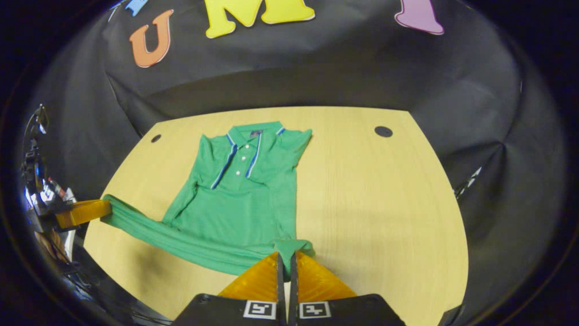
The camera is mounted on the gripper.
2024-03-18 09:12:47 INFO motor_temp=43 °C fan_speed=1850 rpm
Question: Compare the point at <223, 185> with the point at <434, 148>: which one is closer to the camera?
Answer: the point at <223, 185>

Question: Which one is more in the foreground, the shirt @ <243, 191> or the table @ <380, 208>?
Answer: the table

Question: In this picture, how far from the camera is the point at <332, 127>? (in millimetres)
Answer: about 516 millimeters

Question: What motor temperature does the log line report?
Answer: 43 °C

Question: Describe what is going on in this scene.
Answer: A short-sleeved polo shirt lies on a wooden table while two grippers, one at the left and one at the bottom, hold its lower edge, which is partly folded up. Dark material surrounds the table, and large colourful letters are fixed along the top of the view.

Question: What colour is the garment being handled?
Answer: The garment is green.

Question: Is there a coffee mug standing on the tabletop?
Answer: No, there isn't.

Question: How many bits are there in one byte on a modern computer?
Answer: Eight bits

Question: Is the separation between the point at <338, 92> and the camera under 1000 millimeters?
Answer: yes

